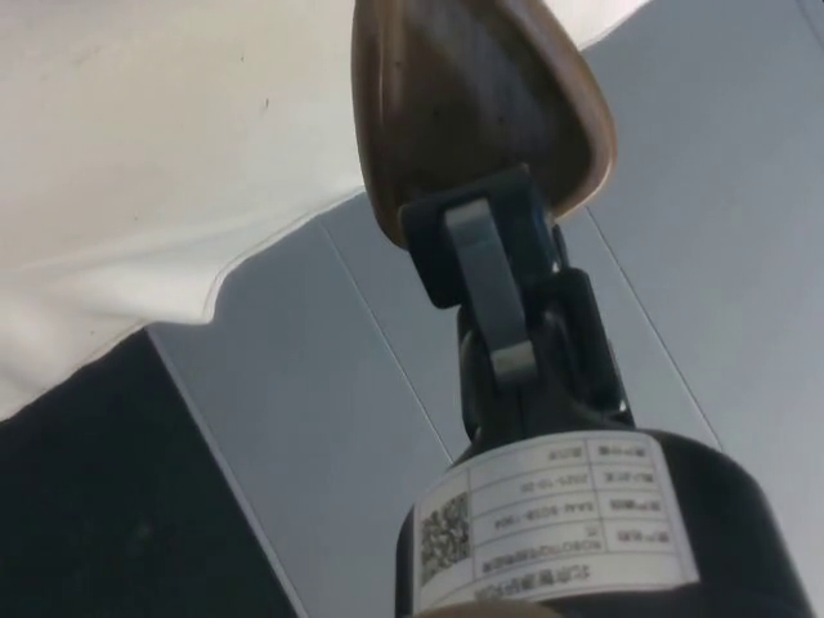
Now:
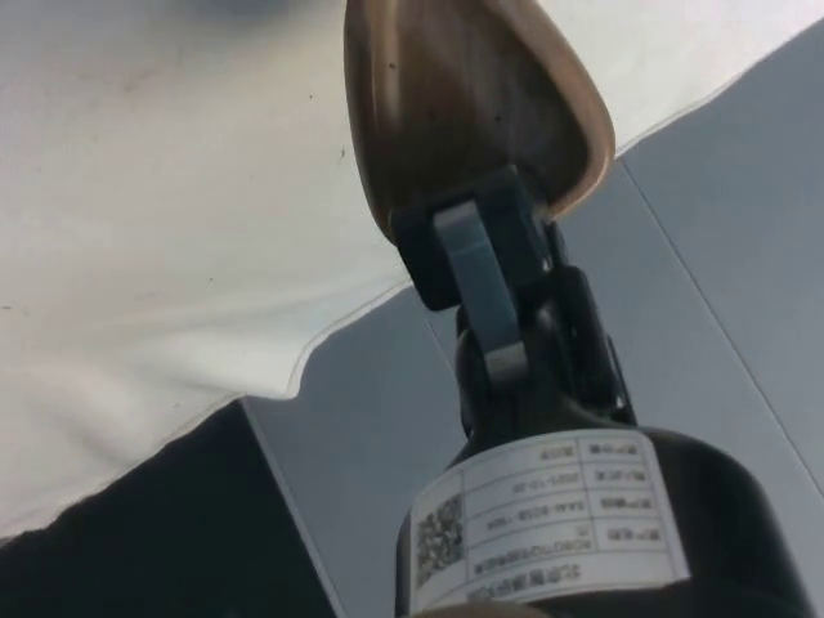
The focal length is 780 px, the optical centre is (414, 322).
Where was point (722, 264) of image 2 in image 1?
[605, 181]
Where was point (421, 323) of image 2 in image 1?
[322, 239]
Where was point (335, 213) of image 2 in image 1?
[254, 154]
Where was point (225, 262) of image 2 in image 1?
[148, 202]
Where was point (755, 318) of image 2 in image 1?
[633, 231]
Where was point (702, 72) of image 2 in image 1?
[591, 18]
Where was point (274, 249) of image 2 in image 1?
[195, 188]
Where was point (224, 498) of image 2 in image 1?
[126, 415]
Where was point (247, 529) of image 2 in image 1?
[152, 444]
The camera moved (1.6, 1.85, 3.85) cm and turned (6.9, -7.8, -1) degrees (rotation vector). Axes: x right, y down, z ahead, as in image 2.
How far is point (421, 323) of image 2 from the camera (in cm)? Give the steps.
Same point in image 1: (322, 239)
Lens distortion: small
With the camera's turn undone = (322, 239) rotated by (-6.9, 7.8, 1) degrees = (430, 333)
Parallax in y = 333 - 323 = 10 px
Pixels from centre = 333 - 322 = 11 px
Depth = (focal length · move down - pixels from centre · move ahead) / parallax = (780 · 1.85 - 11 · 3.85) / 10 = (1443 - 42.35) / 10 = 1400.65 / 10 = 140.1 cm
